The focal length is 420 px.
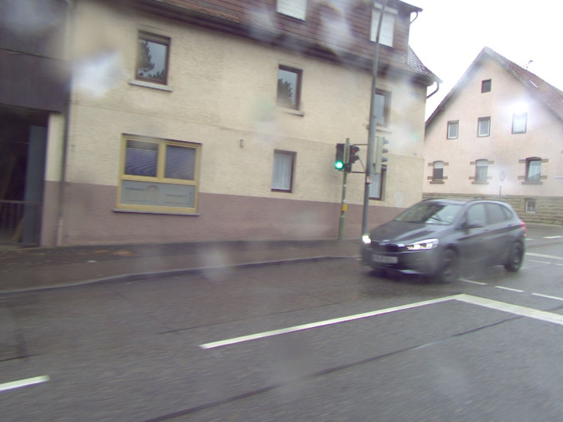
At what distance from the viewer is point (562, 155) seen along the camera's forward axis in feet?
83.5

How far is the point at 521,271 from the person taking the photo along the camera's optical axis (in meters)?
9.05

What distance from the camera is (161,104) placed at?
11.0 m

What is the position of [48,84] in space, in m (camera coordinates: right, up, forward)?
(-5.50, 2.86, 9.60)

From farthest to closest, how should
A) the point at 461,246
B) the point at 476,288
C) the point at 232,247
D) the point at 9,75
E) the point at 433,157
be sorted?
the point at 433,157 > the point at 232,247 > the point at 9,75 > the point at 461,246 > the point at 476,288

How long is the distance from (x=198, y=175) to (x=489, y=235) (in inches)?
291

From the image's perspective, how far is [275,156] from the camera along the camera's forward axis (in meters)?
13.0

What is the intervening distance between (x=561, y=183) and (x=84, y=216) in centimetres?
2613

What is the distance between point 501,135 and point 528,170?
2.83 m

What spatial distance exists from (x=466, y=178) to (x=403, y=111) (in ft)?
55.6

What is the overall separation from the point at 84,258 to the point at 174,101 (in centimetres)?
476

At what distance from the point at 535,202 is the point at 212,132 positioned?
75.3 ft

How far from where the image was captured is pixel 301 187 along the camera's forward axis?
1337 centimetres

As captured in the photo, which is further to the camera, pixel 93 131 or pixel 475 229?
pixel 93 131

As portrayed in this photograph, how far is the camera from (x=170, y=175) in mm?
11381

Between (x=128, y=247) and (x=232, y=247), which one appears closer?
(x=128, y=247)

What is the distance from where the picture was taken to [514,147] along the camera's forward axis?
27526 millimetres

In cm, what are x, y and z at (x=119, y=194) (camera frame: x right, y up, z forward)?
(-424, 41, 1077)

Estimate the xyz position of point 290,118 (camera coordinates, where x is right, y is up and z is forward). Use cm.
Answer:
(28, 278, 1302)

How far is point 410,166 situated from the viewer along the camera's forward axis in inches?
613

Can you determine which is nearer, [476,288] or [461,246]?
[476,288]

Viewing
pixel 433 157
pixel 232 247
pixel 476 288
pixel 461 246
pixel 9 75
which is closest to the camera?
pixel 476 288

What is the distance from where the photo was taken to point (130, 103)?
420 inches
